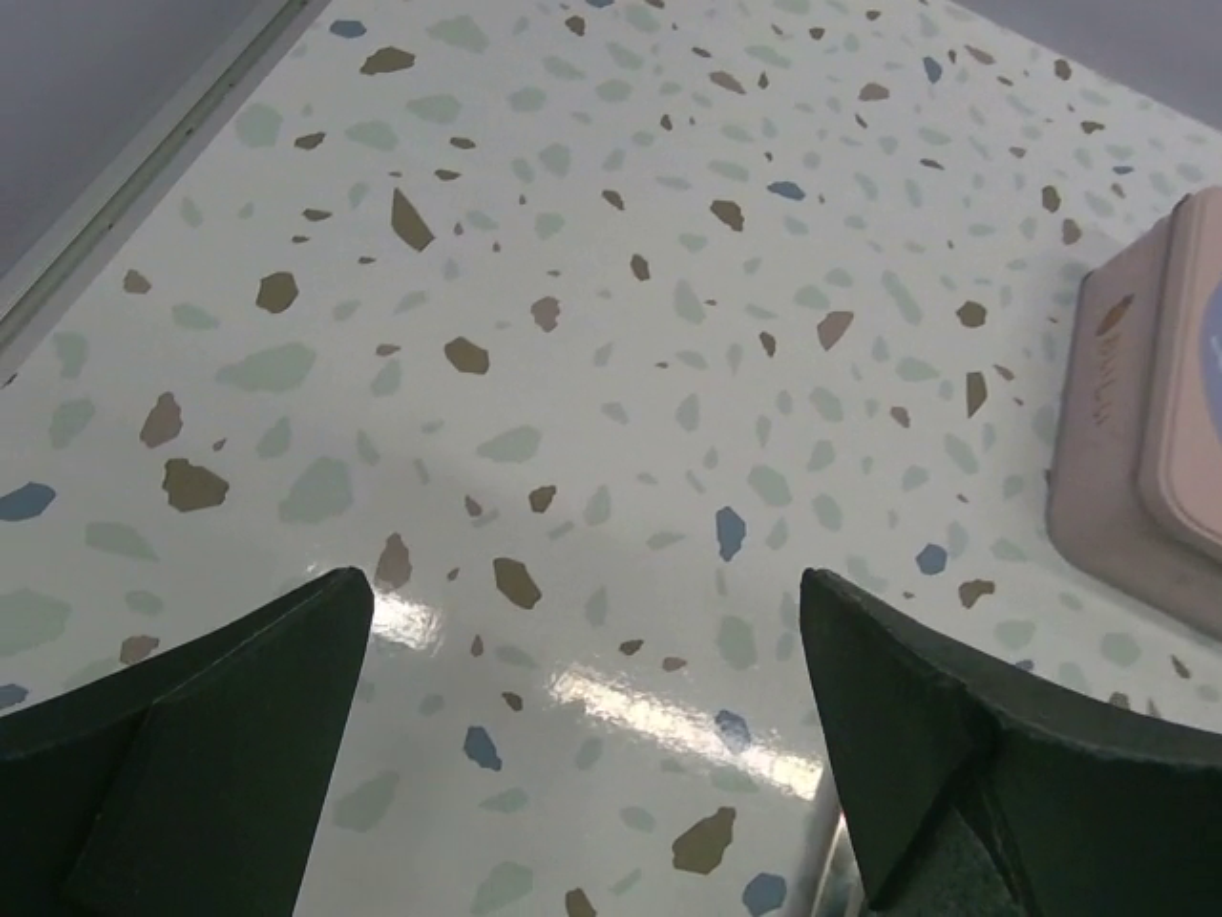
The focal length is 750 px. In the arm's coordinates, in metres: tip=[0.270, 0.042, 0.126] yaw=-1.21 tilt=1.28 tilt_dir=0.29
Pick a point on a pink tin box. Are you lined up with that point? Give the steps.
Pink tin box: at (1135, 495)
Where the gripper would land if it went straight down: (524, 677)
Gap right in the image ≈ 0.227 m
Gap up in the image ≈ 0.067 m
Image right, in the arm's axes = (cos(yaw), sin(yaw)) = (cos(-1.21), sin(-1.21)) = (0.353, -0.936)
Image up, in the arm's axes = (-sin(yaw), cos(yaw)) = (0.936, 0.353)
Move = gap right · image right + gap up · image up = 0.227 · (0.353, -0.936) + 0.067 · (0.936, 0.353) = (0.143, -0.189) m
Goal = tip + move = (0.270, 0.042) + (0.143, -0.189) = (0.413, -0.147) m
Distance to move = √(0.143² + (-0.189)²) = 0.237 m
Lined up (within 0.02 m)? 0.237 ≥ 0.02, so no
